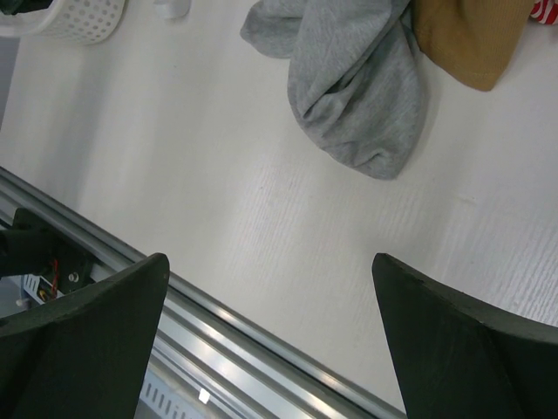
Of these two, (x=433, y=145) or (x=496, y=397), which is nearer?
(x=496, y=397)

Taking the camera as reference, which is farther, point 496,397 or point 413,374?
point 413,374

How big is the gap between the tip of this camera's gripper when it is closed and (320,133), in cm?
15.7

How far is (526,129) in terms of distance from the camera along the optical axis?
238 millimetres

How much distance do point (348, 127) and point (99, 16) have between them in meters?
0.36

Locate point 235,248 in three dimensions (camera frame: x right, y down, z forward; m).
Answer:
(-0.044, 0.037, 0.348)

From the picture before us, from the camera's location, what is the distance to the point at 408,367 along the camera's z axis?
11.0 centimetres

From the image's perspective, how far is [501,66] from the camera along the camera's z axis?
9.18 inches

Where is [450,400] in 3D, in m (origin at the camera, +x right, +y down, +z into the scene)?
(0.043, 0.047, 0.084)

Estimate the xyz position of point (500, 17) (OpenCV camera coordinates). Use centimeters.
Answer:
(13.7, -12.1, 20.9)

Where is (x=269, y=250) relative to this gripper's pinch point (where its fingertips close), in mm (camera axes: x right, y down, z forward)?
(-5, 16, 180)

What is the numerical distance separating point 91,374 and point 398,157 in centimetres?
24.2

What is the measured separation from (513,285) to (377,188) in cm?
11.9

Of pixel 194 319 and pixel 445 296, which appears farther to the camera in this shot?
pixel 194 319

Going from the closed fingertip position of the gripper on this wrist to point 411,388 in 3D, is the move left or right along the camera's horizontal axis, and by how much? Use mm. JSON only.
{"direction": "right", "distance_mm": 46}

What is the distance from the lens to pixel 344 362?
292 mm

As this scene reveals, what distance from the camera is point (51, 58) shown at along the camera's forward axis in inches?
20.69

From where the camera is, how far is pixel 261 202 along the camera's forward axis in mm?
336

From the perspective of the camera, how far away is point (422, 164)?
10.60 inches

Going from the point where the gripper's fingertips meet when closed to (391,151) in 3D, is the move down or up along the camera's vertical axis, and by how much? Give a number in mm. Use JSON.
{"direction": "up", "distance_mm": 68}

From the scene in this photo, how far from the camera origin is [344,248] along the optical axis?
29.5cm

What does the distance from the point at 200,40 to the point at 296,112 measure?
171 millimetres

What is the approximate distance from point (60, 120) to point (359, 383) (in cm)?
53.5

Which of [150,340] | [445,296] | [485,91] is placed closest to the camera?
[445,296]

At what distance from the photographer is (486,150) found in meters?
0.25

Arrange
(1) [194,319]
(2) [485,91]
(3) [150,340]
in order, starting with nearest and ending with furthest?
(3) [150,340], (2) [485,91], (1) [194,319]

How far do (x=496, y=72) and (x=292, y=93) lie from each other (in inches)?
5.94
